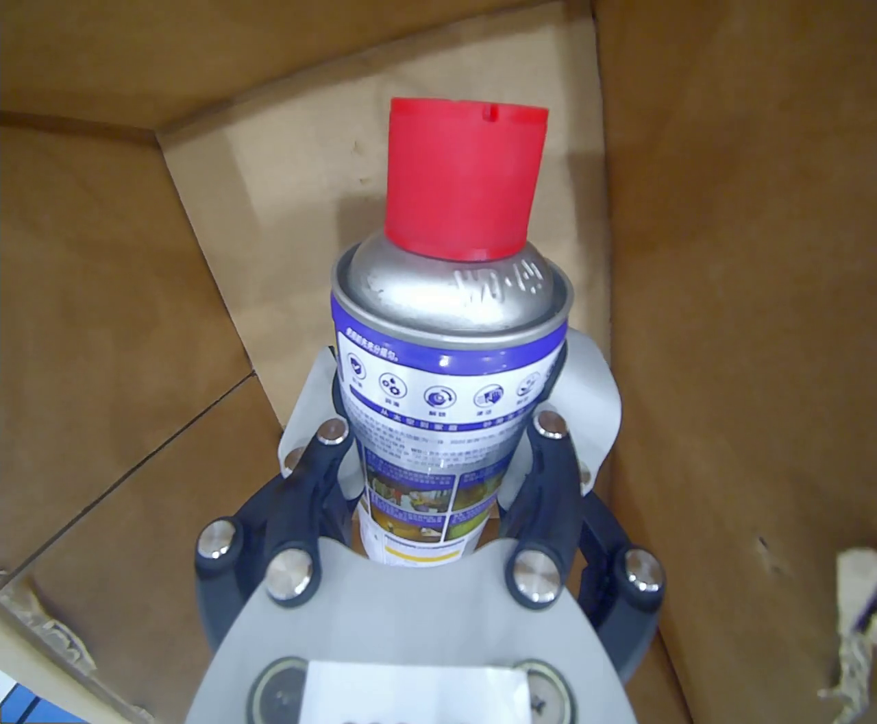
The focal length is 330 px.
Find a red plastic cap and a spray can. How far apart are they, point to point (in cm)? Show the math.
Red plastic cap: at (465, 184), depth ≈ 6.3 cm
Spray can: at (448, 321), depth ≈ 6.8 cm
Offset across the image ≈ 2.6 cm
Depth offset = 6.8 − 6.3 = 0.5 cm
Distance = √(offset across the image² + depth offset²) = √(2.6² + 0.5²) = 2.6 cm
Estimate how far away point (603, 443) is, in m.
0.09
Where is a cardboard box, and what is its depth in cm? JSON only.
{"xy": [719, 273], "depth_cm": 8.4}
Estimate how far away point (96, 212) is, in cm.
12.9
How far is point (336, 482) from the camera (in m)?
0.08
